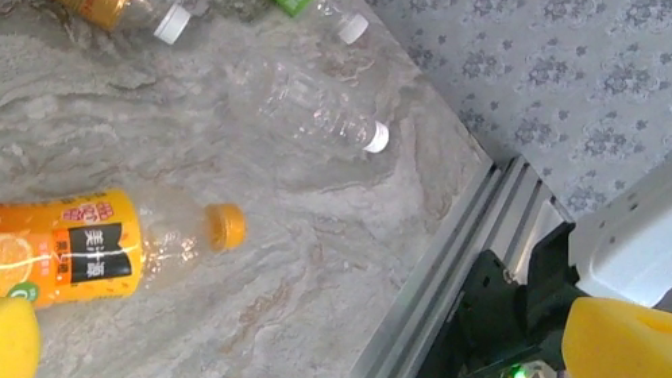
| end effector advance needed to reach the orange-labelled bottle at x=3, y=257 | 12.5 centimetres |
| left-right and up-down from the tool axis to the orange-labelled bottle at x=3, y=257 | 13.8 centimetres left and 8.8 centimetres down |
